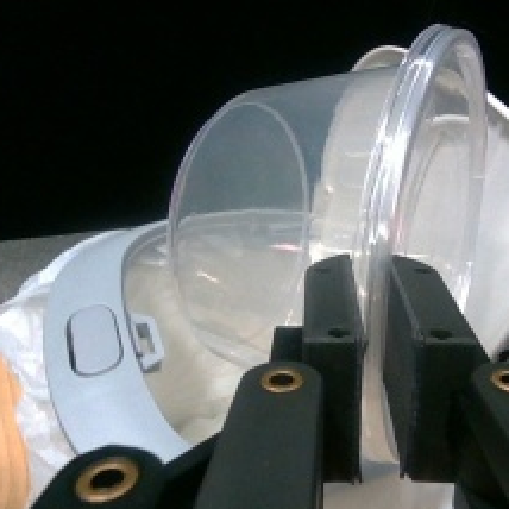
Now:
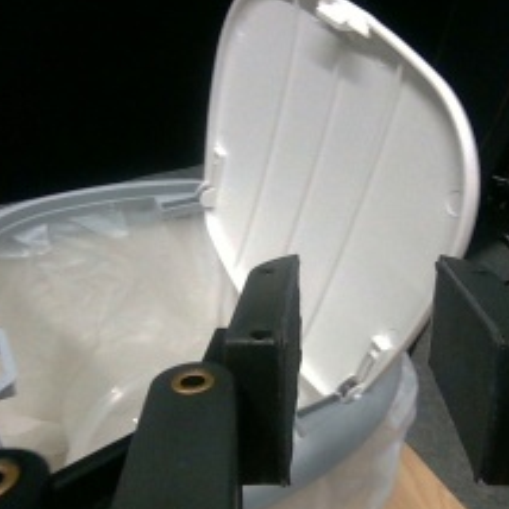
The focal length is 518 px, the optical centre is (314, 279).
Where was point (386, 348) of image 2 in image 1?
hidden
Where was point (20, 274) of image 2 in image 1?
[154, 280]
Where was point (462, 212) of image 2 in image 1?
out of view
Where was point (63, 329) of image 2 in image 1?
[176, 332]
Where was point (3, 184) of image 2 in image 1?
[101, 213]
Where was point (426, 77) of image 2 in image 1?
out of view
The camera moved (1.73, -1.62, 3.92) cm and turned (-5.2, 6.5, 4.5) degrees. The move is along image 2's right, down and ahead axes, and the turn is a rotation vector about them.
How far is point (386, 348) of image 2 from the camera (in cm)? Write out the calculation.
Match in image 1: hidden, so can't triangulate
Estimated depth: about 19.6 cm
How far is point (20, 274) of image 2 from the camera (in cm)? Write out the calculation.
Match in image 1: (154, 280)
Lens distortion: small
Corrected for the turn = (154, 280) rotated by (5.2, -6.5, -4.5) degrees = (85, 247)
Disparity in x = 85 - 20 = 65 px
Pixels from centre = 85 - 314 = -229 px
Depth = (focal length * move right - pixels from centre * move ahead) / disparity = (518 * 1.73 - (-229) * 3.92) / 65 = (896.14 - (-897.68)) / 65 = 1793.82 / 65 = 27.6 cm
